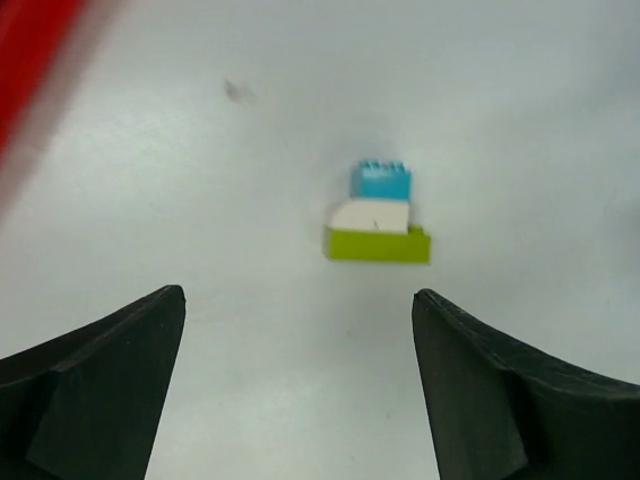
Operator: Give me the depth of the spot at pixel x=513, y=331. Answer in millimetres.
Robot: 321 millimetres
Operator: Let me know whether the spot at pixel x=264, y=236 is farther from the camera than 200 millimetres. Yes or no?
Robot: yes
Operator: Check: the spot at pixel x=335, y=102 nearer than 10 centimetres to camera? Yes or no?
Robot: no
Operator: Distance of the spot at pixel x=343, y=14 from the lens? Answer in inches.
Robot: 11.3 inches
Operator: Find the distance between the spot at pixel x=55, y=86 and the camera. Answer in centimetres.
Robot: 26.9 centimetres
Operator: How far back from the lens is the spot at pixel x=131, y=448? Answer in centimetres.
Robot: 10.6 centimetres
